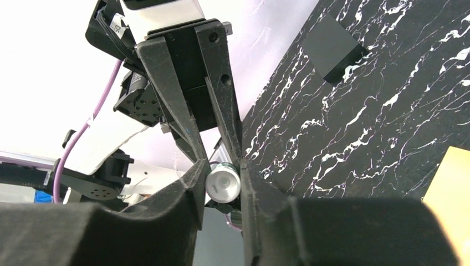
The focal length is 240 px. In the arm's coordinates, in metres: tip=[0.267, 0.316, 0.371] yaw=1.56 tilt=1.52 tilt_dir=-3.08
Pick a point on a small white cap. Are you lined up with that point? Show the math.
Small white cap: pixel (222, 180)
Going straight down, the gripper lands at: (225, 164)
Offset right in the image ≈ -0.006 m
Offset up in the image ≈ -0.008 m
Image right, in the arm's axes = (cos(yaw), sin(yaw)) = (cos(1.56), sin(1.56)) = (0.011, 1.000)
Image up, in the arm's axes = (-sin(yaw), cos(yaw)) = (-1.000, 0.011)
Move = offset right × image right + offset up × image up = -0.006 × (0.011, 1.000) + (-0.008) × (-1.000, 0.011) = (0.008, -0.006) m
Goal = tip + move = (0.267, 0.316) + (0.008, -0.006) = (0.275, 0.310) m
Length of the move = √(0.008² + (-0.006)²) = 0.010 m
Lined up (within 0.02 m)? 0.010 < 0.02, so yes
